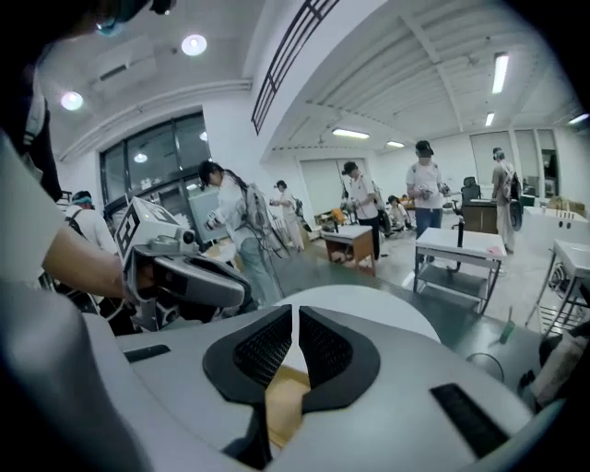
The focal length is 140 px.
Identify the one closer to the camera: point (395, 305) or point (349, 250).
That would be point (395, 305).

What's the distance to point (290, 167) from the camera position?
I'd say 387 cm.

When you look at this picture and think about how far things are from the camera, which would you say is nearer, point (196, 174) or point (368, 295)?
Point (368, 295) is in front.

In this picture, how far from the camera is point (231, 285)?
The camera is 13 cm from point (231, 285).

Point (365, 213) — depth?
Estimated at 187 cm.

